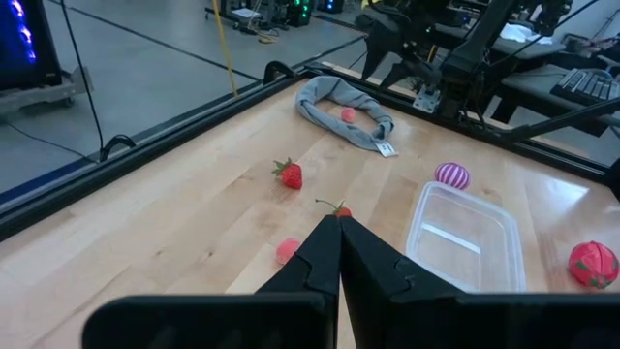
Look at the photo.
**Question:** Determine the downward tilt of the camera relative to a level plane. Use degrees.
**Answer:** 36°

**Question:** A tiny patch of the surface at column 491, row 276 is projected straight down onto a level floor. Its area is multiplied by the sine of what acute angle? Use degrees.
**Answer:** 90°

